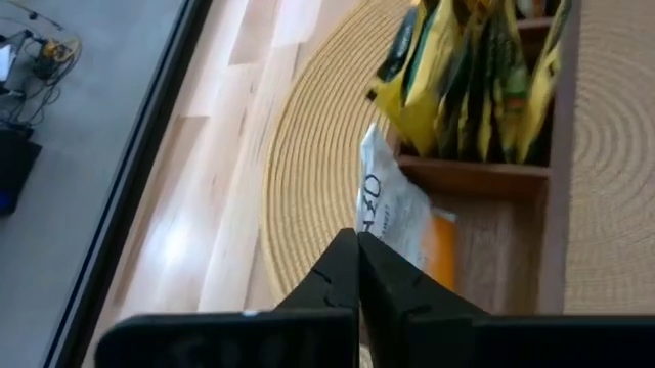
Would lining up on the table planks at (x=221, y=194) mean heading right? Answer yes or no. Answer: No
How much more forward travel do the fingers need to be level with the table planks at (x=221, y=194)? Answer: 0.153 meters
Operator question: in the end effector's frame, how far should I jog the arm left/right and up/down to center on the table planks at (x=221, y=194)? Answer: Left 0.099 meters and down 0.042 meters
